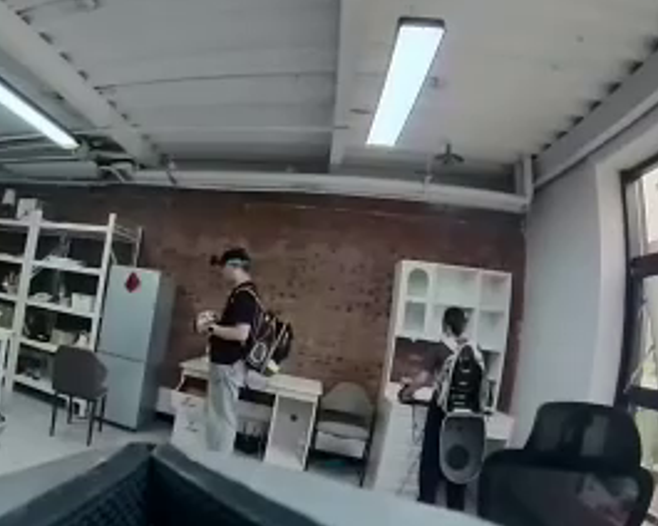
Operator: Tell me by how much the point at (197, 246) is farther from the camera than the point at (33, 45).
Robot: 6.7 feet.
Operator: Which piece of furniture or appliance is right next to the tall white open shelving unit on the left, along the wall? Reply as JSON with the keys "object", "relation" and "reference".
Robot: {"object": "refrigerator", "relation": "next to", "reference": "white shelving unit"}
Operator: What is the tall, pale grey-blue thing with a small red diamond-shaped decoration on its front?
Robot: A refrigerator
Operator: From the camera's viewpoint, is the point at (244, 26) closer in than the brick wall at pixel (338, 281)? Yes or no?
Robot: Yes.
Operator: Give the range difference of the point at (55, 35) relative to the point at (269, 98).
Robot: -3.3 feet.
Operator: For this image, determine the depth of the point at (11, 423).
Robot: 7.1 feet.
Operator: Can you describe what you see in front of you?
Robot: Two people wearing backpacks stand by white furniture along a brick wall in a room with shelves, chairs and bright ceiling lights.
